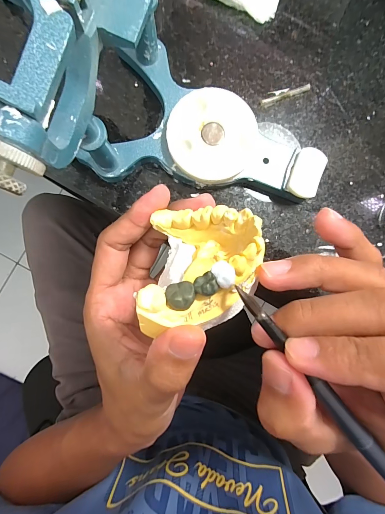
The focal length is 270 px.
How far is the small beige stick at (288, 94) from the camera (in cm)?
18.2
